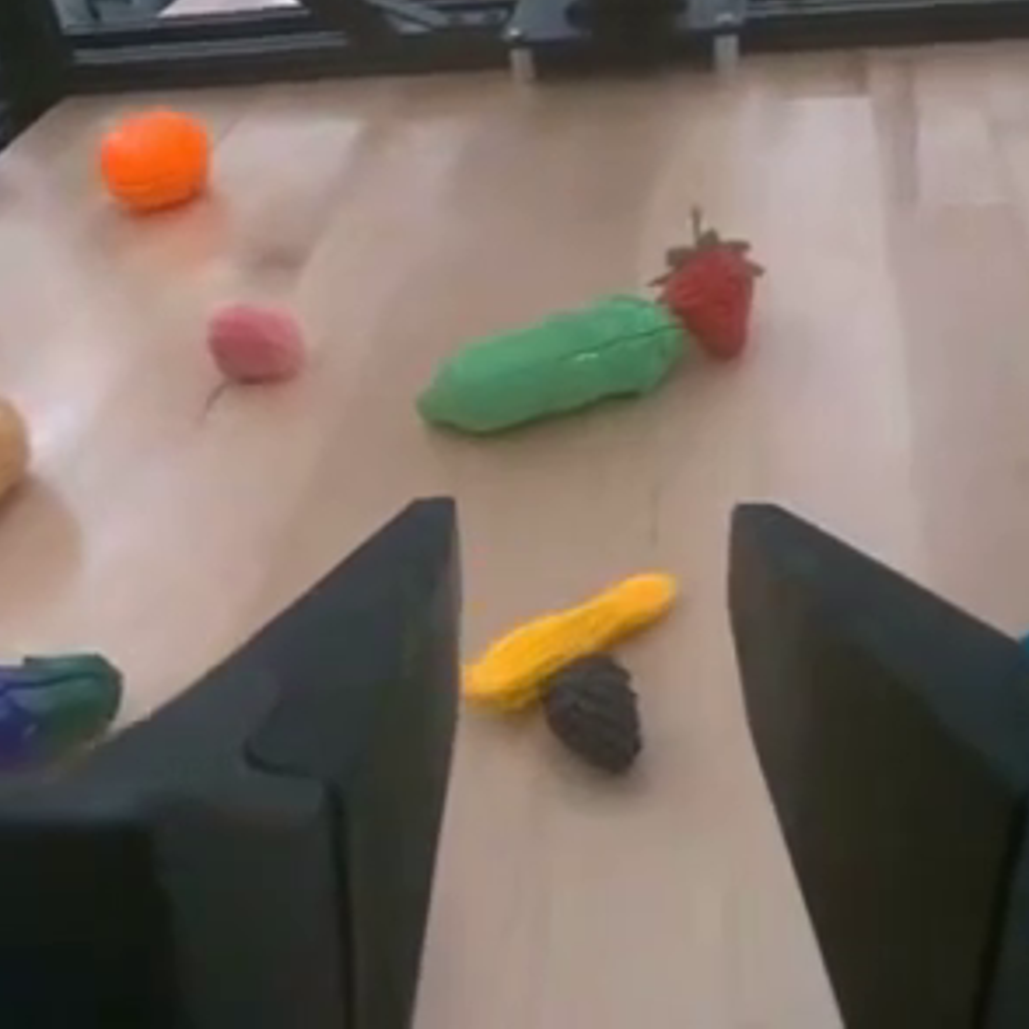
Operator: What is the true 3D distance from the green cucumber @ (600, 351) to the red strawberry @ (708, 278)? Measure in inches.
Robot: 2.0 in
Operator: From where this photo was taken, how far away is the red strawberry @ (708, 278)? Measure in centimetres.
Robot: 39.2 cm
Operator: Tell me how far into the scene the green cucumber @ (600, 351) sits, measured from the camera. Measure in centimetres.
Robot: 37.4 cm
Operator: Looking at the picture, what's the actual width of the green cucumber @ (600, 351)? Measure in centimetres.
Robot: 3.1 cm
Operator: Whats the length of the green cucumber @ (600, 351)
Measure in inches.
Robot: 3.6 in
